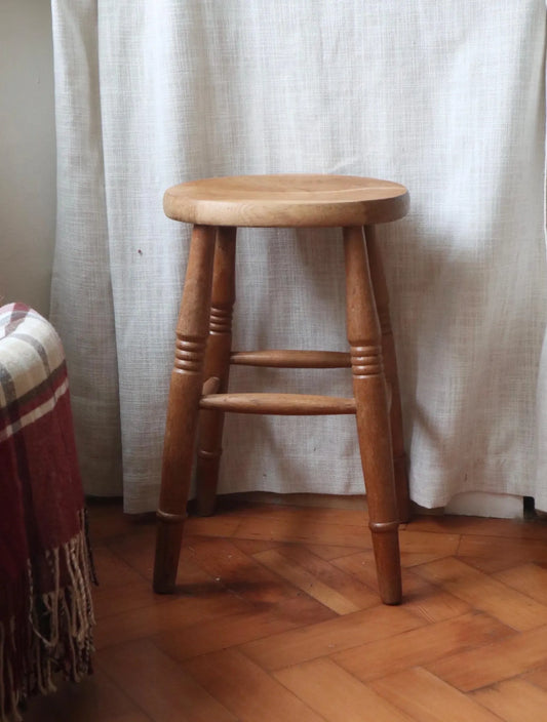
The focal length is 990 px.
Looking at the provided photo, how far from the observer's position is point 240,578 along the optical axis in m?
1.26

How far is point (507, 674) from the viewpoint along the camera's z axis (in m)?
1.03

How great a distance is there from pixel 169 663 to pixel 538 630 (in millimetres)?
416

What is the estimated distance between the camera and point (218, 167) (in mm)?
1355

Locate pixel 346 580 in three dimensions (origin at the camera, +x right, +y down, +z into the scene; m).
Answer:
(0.09, 0.28, 1.25)

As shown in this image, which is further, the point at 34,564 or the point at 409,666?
the point at 409,666

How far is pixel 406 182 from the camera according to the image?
1.33 meters

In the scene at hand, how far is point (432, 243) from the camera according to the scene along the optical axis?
1.33 meters

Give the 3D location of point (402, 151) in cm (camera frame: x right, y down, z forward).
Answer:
(17, -28, 132)

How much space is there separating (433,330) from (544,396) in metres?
0.17

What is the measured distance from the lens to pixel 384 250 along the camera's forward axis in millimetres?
1356

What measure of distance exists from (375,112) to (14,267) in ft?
1.85

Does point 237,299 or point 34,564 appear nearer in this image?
point 34,564

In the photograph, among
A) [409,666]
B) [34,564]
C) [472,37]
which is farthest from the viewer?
[472,37]

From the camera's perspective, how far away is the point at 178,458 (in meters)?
1.18

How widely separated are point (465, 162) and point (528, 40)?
17cm

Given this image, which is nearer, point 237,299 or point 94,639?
point 94,639

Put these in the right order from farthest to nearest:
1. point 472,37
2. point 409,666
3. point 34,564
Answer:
point 472,37
point 409,666
point 34,564

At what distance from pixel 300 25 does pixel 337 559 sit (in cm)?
70

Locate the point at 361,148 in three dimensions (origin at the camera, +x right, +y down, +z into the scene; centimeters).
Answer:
(12, -29, 133)

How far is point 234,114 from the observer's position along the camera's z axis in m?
1.34

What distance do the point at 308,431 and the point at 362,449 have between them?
11.6 inches

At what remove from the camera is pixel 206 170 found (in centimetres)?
135
